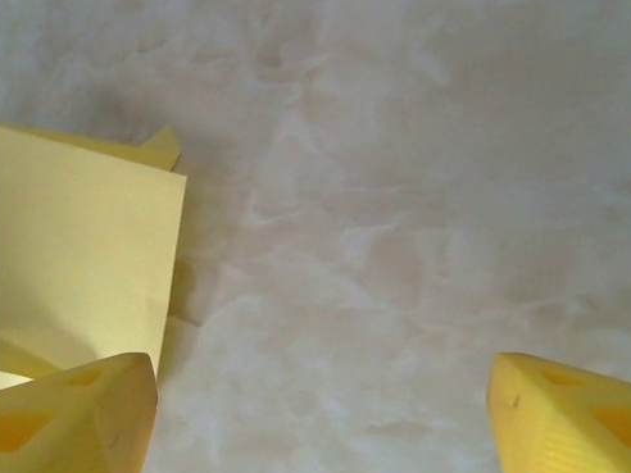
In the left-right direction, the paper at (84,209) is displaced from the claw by 0.097 metres left.
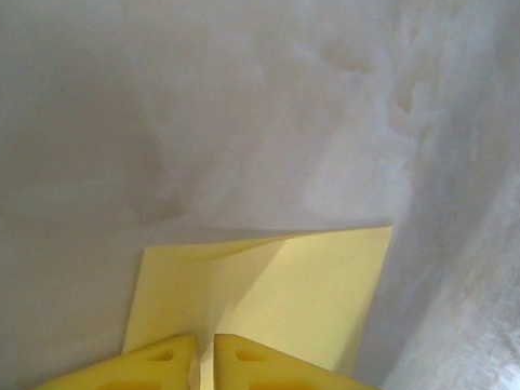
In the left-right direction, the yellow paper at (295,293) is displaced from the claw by 0.025 metres right.
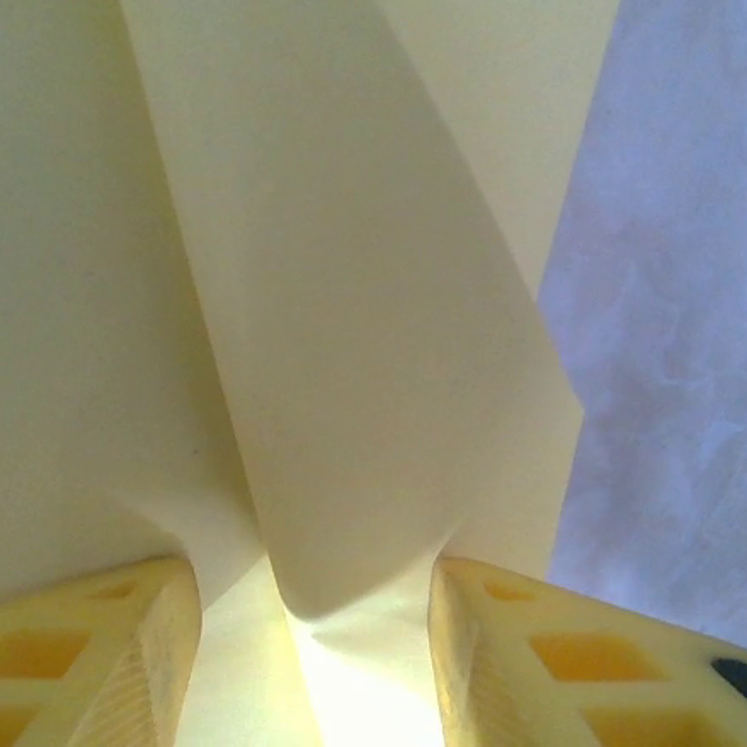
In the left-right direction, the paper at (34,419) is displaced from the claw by 0.030 metres left.
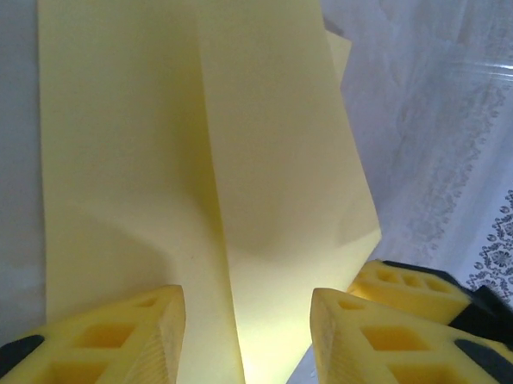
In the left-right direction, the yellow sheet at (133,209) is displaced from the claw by 0.028 metres left.
